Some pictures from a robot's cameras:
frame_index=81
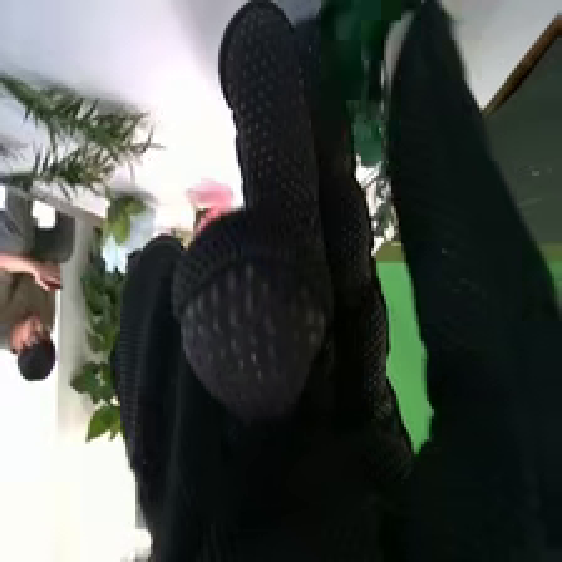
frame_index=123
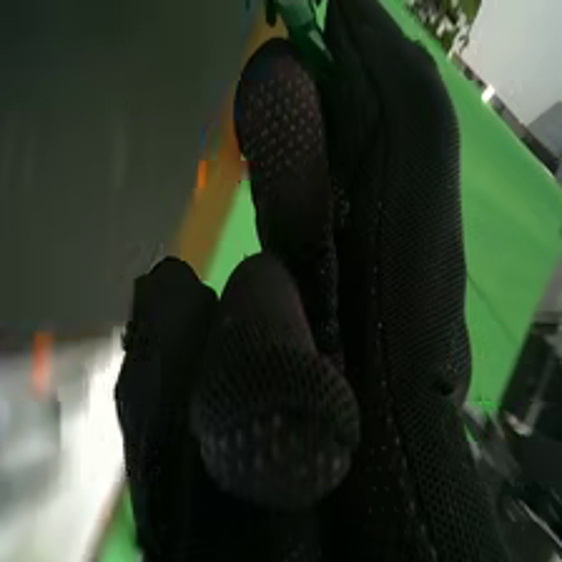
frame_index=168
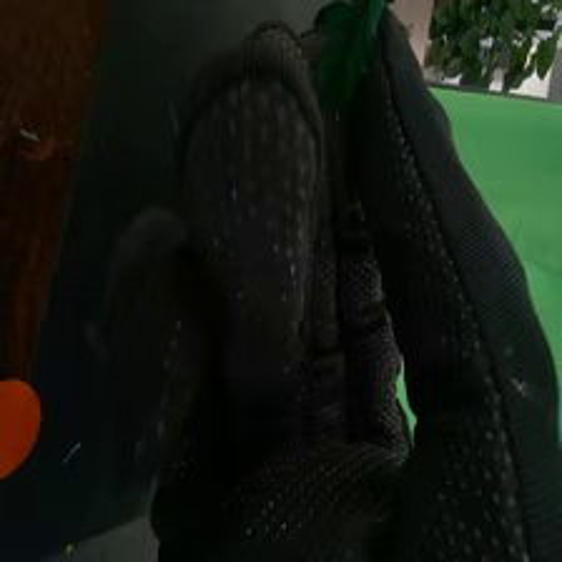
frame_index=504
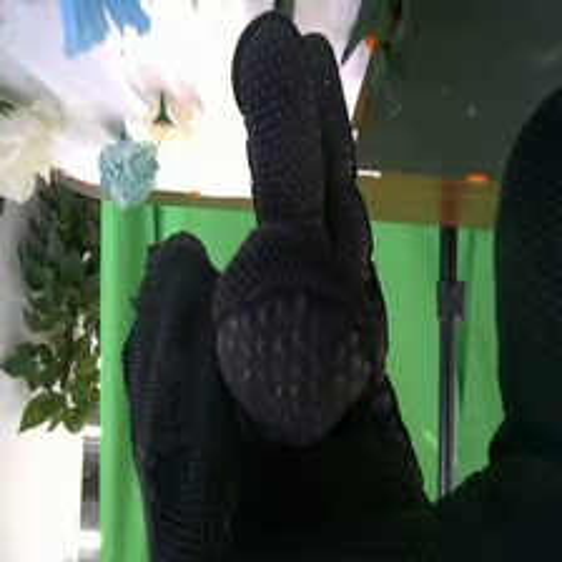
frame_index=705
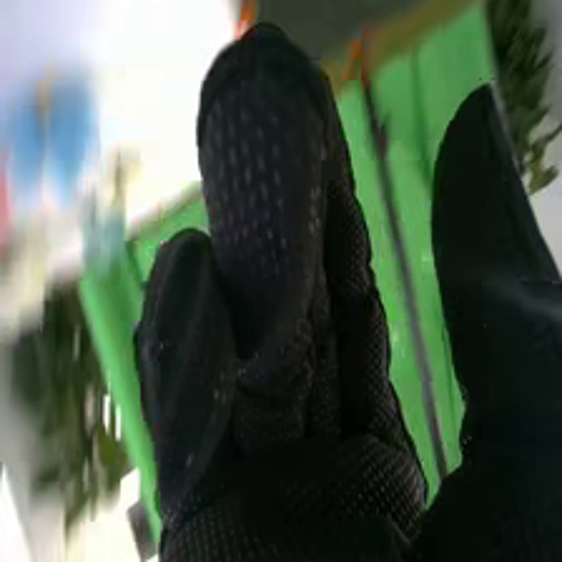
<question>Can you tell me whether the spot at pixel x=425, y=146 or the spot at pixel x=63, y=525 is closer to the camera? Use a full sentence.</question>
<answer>In the depth comparison of the spot at pixel x=425, y=146 and the spot at pixel x=63, y=525, the closer one is the spot at pixel x=425, y=146.</answer>
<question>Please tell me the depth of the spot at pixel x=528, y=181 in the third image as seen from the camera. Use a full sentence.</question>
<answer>The spot at pixel x=528, y=181 in the third image sits 3.6 ft from the camera.</answer>
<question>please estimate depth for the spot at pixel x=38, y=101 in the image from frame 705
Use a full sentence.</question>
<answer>The photo places the spot at pixel x=38, y=101 in the image from frame 705 at a depth of 0.5 ft.</answer>
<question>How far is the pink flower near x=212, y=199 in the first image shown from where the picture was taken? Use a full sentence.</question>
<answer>The pink flower near x=212, y=199 in the first image shown lies at roughly 0.8 ft from the camera.</answer>
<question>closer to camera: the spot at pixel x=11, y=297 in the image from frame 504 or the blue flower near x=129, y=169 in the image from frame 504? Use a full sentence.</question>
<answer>The nearer to the camera, of the spot at pixel x=11, y=297 in the image from frame 504 and the blue flower near x=129, y=169 in the image from frame 504, is the blue flower near x=129, y=169 in the image from frame 504.</answer>
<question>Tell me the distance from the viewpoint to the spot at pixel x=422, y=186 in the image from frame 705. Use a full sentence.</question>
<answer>The distance from the camera to the spot at pixel x=422, y=186 in the image from frame 705 comes out to 4.3 ft.</answer>
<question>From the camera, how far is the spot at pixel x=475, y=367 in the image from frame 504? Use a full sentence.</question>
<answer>The depth of the spot at pixel x=475, y=367 in the image from frame 504 is 4.0 ft.</answer>
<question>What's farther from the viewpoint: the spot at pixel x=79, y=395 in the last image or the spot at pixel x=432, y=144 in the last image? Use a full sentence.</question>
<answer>Depth comparison of the spot at pixel x=79, y=395 in the last image and the spot at pixel x=432, y=144 in the last image: the farther is the spot at pixel x=79, y=395 in the last image.</answer>
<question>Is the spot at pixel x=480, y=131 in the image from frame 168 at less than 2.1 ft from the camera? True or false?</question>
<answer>False.</answer>
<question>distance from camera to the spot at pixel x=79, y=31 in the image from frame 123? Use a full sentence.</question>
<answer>Seen from the camera, the spot at pixel x=79, y=31 in the image from frame 123 lies at a depth of 0.5 ft.</answer>
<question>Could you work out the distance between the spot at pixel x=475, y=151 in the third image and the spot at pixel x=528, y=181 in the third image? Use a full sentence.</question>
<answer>The 3D distance between the spot at pixel x=475, y=151 in the third image and the spot at pixel x=528, y=181 in the third image comes to 0.6 ft.</answer>
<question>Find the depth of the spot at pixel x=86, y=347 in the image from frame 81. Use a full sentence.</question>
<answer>From where the picture was taken, the spot at pixel x=86, y=347 in the image from frame 81 is about 8.4 ft away.</answer>
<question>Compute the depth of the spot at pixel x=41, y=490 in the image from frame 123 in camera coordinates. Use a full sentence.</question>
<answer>The camera sees the spot at pixel x=41, y=490 in the image from frame 123 at a depth of 0.8 ft.</answer>
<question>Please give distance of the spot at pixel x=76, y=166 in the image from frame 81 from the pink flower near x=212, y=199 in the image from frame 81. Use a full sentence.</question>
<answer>Measured in 3D, the distance from the spot at pixel x=76, y=166 in the image from frame 81 to the pink flower near x=212, y=199 in the image from frame 81 is 0.3 ft.</answer>
